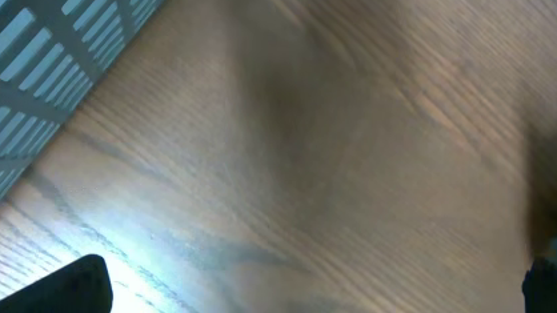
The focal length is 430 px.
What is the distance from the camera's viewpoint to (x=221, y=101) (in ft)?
1.256

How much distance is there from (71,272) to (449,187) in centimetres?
39.2

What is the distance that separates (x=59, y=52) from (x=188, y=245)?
195 mm

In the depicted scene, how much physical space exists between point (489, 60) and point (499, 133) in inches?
3.09

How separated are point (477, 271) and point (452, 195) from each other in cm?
7.9

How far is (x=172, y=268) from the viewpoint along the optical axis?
1.209 ft

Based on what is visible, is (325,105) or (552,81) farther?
(552,81)

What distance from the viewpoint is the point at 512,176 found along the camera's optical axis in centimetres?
43.3

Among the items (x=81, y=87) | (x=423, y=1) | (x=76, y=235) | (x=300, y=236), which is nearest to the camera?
(x=81, y=87)

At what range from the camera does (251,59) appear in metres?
0.390

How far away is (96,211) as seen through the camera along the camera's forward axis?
0.360m

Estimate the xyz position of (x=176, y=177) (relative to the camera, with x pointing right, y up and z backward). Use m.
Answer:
(-0.084, -0.017, -0.373)

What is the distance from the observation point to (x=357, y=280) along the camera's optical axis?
1.300ft

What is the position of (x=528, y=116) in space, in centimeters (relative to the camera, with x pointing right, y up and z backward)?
(26.8, 4.2, -44.0)

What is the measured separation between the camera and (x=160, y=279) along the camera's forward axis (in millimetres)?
367

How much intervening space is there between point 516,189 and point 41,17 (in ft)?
1.428

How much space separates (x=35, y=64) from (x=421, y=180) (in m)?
0.332

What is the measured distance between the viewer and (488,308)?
0.418 meters

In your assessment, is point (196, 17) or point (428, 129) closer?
point (196, 17)

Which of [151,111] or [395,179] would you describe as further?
[395,179]

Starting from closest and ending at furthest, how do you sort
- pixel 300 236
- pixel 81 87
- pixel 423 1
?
pixel 81 87 < pixel 300 236 < pixel 423 1

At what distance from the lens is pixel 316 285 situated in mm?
389

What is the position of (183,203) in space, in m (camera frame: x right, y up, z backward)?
(-0.079, -0.038, -0.373)
